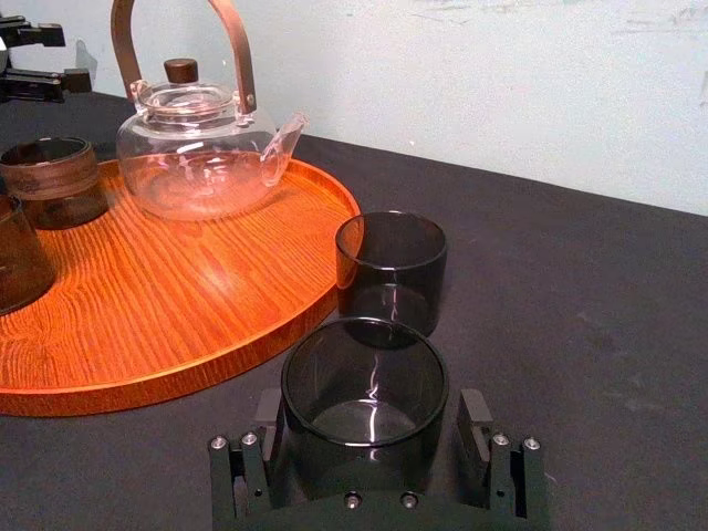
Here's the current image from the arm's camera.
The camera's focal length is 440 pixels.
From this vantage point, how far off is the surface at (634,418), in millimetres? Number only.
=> 217
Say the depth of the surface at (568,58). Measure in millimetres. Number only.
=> 401
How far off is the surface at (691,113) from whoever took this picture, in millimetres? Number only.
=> 377
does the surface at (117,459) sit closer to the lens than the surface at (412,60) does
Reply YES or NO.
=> YES
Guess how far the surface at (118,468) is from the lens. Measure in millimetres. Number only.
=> 197
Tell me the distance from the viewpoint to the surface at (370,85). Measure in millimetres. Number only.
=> 512
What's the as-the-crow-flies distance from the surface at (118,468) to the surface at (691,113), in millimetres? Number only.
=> 495
